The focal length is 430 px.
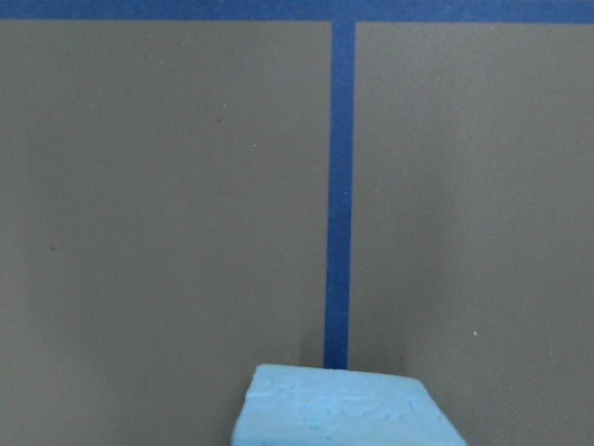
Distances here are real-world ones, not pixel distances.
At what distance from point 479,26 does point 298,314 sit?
142mm

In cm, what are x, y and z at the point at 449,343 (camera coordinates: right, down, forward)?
(6.3, 5.0, 17.7)

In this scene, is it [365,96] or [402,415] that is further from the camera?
[365,96]

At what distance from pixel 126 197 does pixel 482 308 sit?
156mm

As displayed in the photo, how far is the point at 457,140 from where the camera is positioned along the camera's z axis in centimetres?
17.9

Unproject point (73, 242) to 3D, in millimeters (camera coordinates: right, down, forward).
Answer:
(-95, 9, 181)

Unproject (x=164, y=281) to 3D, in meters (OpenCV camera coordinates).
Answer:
(-0.056, 0.025, 0.180)

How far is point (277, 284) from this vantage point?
179 millimetres

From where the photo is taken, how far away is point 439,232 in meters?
0.18

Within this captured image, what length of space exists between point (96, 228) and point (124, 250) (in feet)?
0.05

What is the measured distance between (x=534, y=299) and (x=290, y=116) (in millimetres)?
127

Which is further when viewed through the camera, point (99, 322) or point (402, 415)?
point (99, 322)

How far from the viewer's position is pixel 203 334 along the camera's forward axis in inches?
7.07

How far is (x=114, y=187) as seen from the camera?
0.18 metres

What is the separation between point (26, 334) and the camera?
181mm

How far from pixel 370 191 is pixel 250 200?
5.1 cm

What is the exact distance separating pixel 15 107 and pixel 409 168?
170mm

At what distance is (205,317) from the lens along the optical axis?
0.18m

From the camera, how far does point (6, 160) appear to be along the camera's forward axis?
7.17 inches

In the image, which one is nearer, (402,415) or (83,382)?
(402,415)

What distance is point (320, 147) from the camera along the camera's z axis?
0.18 m
